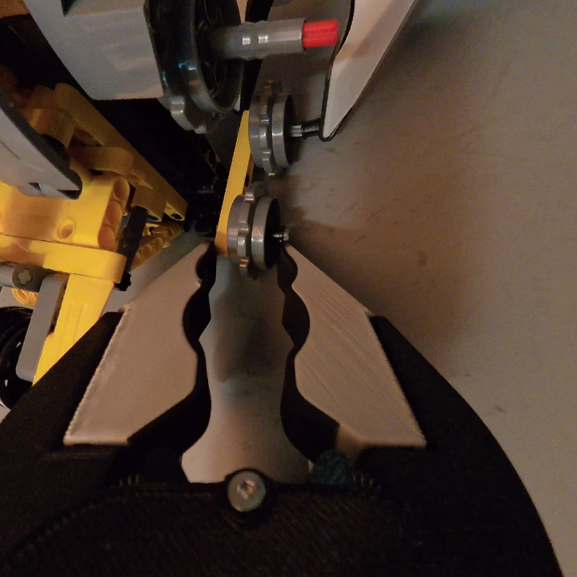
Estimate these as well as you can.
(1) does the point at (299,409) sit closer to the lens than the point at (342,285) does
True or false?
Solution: true
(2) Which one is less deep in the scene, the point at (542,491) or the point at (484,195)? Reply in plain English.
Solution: Comparing the point at (542,491) with the point at (484,195), the nearer to the camera is the point at (542,491).
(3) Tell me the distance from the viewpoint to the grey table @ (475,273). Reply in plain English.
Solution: Seen from the camera, the grey table @ (475,273) lies at a depth of 14.0 centimeters.
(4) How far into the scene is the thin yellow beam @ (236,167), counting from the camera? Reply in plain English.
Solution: The distance from the camera to the thin yellow beam @ (236,167) comes out to 13.8 centimeters.
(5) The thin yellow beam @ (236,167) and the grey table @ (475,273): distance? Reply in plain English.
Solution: The 3D distance between the thin yellow beam @ (236,167) and the grey table @ (475,273) comes to 10.7 centimeters.
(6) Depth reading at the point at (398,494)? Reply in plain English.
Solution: The z-distance from the camera to the point at (398,494) is 5.9 centimeters.
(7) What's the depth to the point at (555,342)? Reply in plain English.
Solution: The z-distance from the camera to the point at (555,342) is 13.0 centimeters.
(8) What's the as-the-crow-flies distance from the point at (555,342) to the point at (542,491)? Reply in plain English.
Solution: Measured point to point, the point at (555,342) and the point at (542,491) are 5.0 centimeters apart.
